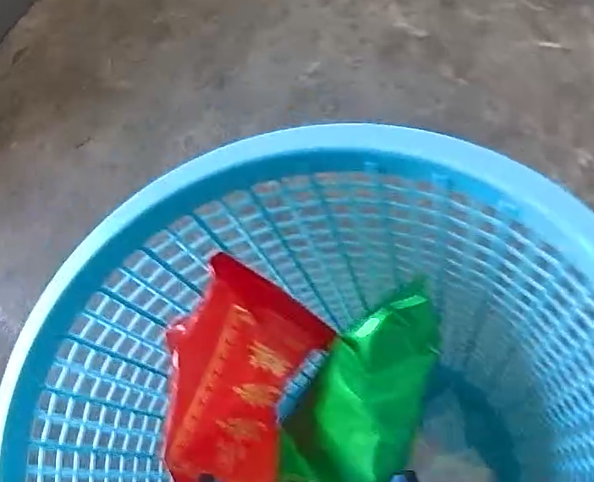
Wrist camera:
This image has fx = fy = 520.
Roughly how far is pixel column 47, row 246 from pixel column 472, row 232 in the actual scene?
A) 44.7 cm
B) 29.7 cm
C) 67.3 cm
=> A
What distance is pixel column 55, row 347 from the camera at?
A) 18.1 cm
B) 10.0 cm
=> A
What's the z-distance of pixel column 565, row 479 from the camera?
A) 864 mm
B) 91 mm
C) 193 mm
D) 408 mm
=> C
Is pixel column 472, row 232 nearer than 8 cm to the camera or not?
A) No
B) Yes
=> A
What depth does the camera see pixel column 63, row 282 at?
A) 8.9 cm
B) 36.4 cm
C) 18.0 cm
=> C
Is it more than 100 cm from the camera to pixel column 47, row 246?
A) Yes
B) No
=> B
